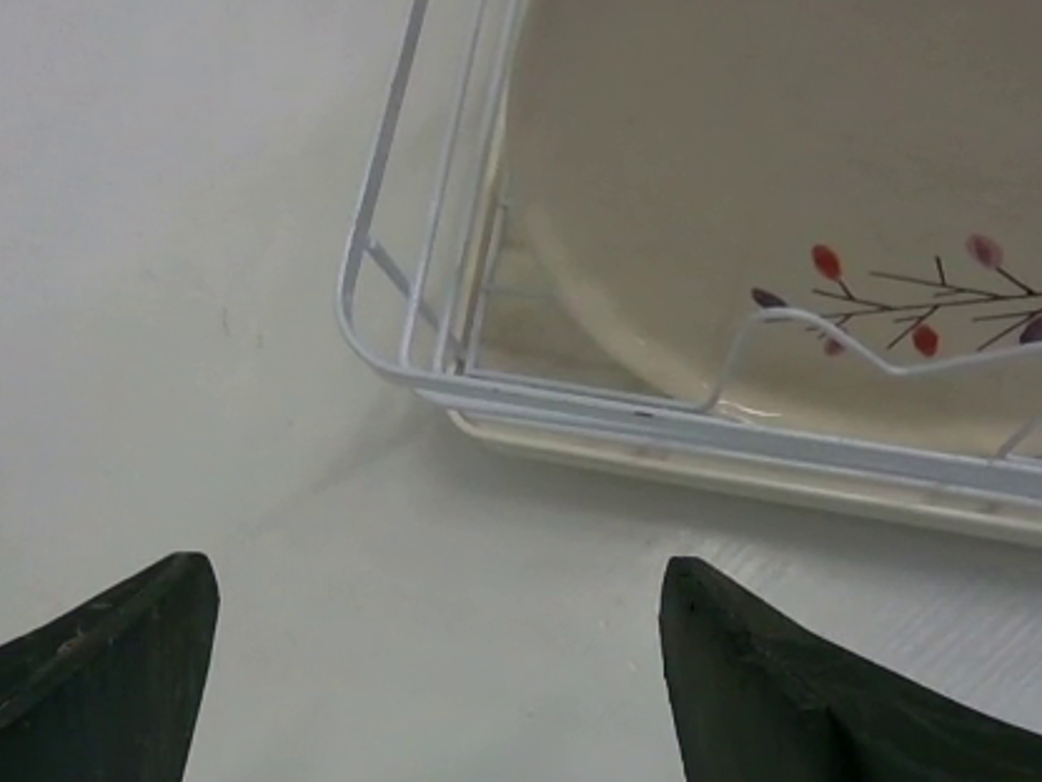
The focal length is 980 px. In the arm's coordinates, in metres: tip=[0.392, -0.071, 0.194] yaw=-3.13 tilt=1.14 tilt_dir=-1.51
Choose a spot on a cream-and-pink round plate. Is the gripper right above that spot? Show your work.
Cream-and-pink round plate: at (933, 104)
Spot straight below the gripper: (525, 626)
Offset right in the image ≈ 0.101 m
Offset up in the image ≈ 0.101 m
Image right, in the arm's axes = (cos(yaw), sin(yaw)) = (cos(-3.13), sin(-3.13)) = (-1.000, -0.012)
Image up, in the arm's axes = (-sin(yaw), cos(yaw)) = (0.012, -1.000)
Move = offset right × image right + offset up × image up = 0.101 × (-1.000, -0.012) + 0.101 × (0.012, -1.000) = (-0.100, -0.102) m
Target = tip + move = (0.392, -0.071) + (-0.100, -0.102) = (0.292, -0.173) m
Length of the move = √((-0.100)² + (-0.102)²) = 0.143 m
Lined up (within 0.02 m)? 0.143 ≥ 0.02, so no
